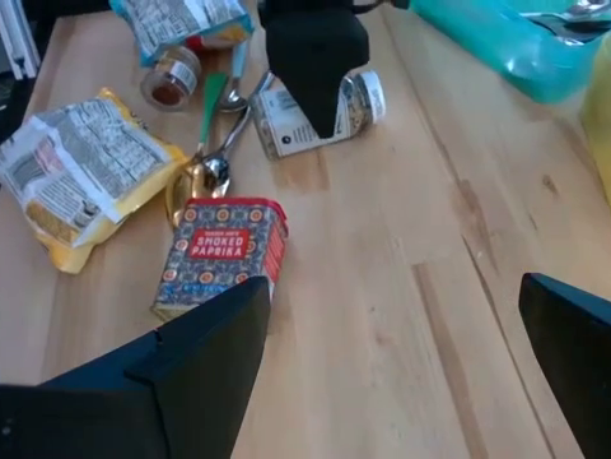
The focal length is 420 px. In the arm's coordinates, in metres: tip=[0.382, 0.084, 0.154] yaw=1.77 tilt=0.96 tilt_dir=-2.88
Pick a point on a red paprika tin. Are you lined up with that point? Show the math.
Red paprika tin: pixel (222, 255)
Spot straight below the gripper: (410, 414)
Gap right in the picture ~ -0.112 m
Gap up in the picture ~ 0.084 m
Picture right, in the arm's axes = (cos(yaw), sin(yaw)) = (cos(1.77), sin(1.77)) = (-0.198, 0.980)
Picture up, in the arm's axes = (-sin(yaw), cos(yaw)) = (-0.980, -0.198)
Move = gap right * picture right + gap up * picture up = -0.112 * (-0.198, 0.980) + 0.084 * (-0.980, -0.198) = (-0.060, -0.126) m
New position = tip + move = (0.382, 0.084) + (-0.060, -0.126) = (0.322, -0.042) m
Distance to move = sqrt((-0.060)**2 + (-0.126)**2) = 0.140 m
Lined up (within 0.02 m)? 0.140 >= 0.02, so no
